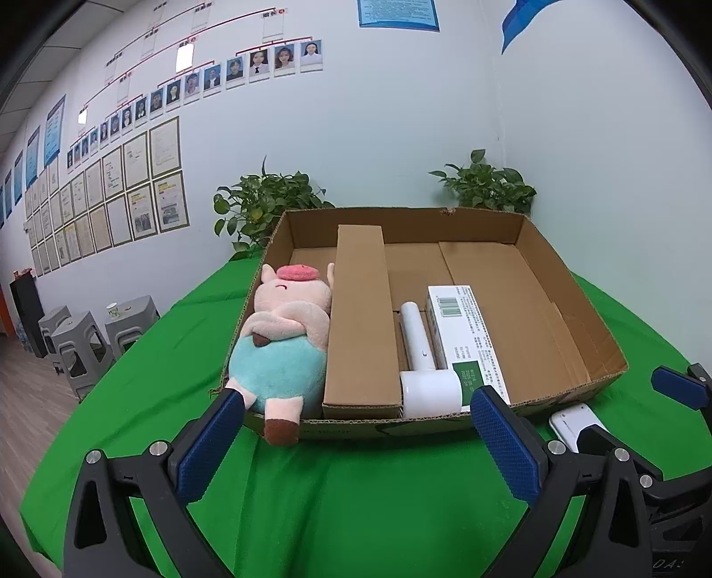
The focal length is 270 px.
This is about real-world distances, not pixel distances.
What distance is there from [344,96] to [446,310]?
4.049 feet

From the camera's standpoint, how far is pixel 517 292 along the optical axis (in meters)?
0.407

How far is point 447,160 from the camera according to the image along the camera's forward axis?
45.68 inches

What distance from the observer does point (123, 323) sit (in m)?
1.123

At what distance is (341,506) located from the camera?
0.199m

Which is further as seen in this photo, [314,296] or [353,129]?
[353,129]

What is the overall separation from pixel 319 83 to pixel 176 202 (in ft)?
3.332

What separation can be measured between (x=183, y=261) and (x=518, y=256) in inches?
65.58

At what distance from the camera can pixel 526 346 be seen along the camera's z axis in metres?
0.331

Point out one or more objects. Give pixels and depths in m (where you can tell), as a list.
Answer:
- white hair dryer (422,373): 0.259 m
- white-and-green carton (467,329): 0.316 m
- shallow cardboard tray (574,289): 0.321 m
- paper cup (112,310)
- long brown box (360,320): 0.271 m
- plush pig (285,338): 0.251 m

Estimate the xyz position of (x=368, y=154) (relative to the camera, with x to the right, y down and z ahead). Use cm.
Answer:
(6.6, -73.5, 116.4)

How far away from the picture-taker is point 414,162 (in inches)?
46.25

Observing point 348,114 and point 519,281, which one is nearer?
point 519,281

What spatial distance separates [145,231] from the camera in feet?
4.317

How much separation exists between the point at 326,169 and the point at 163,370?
1.150 m

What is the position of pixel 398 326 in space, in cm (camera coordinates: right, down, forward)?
(6.0, 2.5, 37.3)

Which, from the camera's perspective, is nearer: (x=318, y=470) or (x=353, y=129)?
(x=318, y=470)

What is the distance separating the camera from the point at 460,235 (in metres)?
0.497
